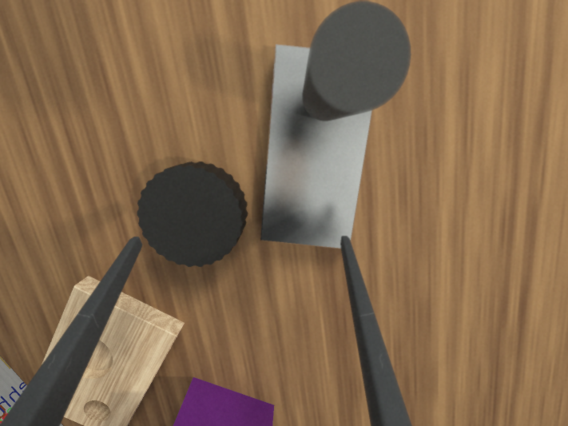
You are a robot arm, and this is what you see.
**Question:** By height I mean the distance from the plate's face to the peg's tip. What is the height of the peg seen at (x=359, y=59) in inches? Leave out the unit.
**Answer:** 2.7

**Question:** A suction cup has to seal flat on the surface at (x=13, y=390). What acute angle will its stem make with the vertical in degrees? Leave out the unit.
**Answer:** 90

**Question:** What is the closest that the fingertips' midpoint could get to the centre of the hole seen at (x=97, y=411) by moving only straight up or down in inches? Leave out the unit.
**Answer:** 5.7

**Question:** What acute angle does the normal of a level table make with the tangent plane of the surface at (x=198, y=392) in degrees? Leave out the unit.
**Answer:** 0

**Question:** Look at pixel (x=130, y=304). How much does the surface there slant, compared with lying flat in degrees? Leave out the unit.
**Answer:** 90

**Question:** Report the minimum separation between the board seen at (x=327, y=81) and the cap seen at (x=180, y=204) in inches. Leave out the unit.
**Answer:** 0.3

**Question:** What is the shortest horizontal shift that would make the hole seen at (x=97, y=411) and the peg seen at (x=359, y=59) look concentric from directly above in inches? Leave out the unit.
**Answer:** 8.3

